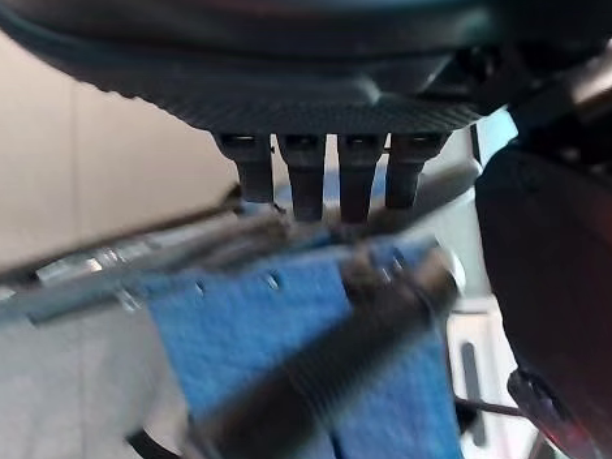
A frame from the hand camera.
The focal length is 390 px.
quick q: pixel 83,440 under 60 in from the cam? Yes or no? Yes.
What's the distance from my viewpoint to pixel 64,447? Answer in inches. 26.8 in.
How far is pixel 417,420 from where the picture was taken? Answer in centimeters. 23.1 cm.
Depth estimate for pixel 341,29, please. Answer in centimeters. 5.2 cm.
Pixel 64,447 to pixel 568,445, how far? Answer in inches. 33.1 in.
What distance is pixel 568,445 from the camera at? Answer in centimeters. 7.6 cm.
